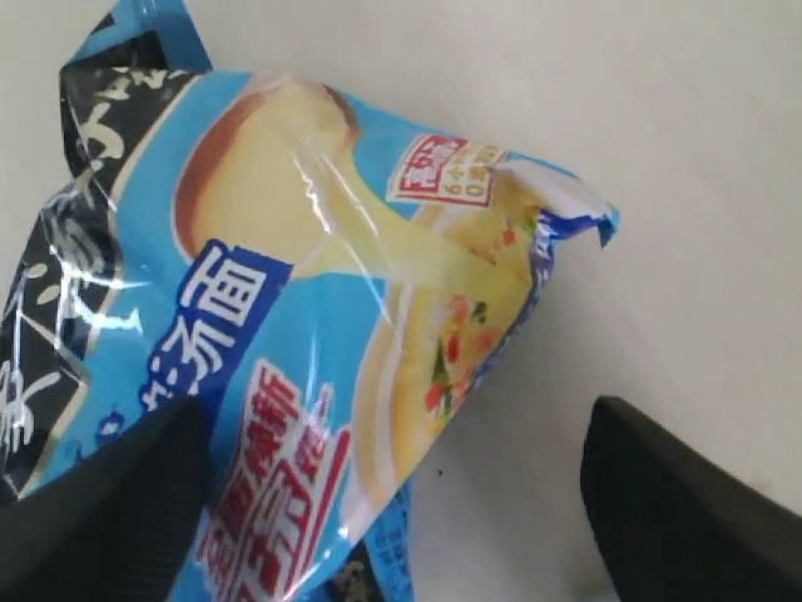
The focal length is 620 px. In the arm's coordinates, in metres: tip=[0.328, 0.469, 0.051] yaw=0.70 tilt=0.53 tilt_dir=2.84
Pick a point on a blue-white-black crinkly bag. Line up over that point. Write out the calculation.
Blue-white-black crinkly bag: at (315, 315)
Going straight down, the gripper lands at: (396, 438)
Gap right in the image ~ -0.011 m
Gap up in the image ~ 0.023 m
Image right, in the arm's axes = (cos(yaw), sin(yaw)) = (cos(0.70), sin(0.70)) = (0.765, 0.644)
Image up, in the arm's axes = (-sin(yaw), cos(yaw)) = (-0.644, 0.765)
Move = gap right * image right + gap up * image up = -0.011 * (0.765, 0.644) + 0.023 * (-0.644, 0.765) = (-0.023, 0.011) m
New position = tip + move = (0.328, 0.469) + (-0.023, 0.011) = (0.305, 0.480) m
Length of the move = sqrt((-0.023)**2 + 0.011**2) = 0.025 m
Lined up to begin with (within 0.02 m)? 0.025 >= 0.02, so no
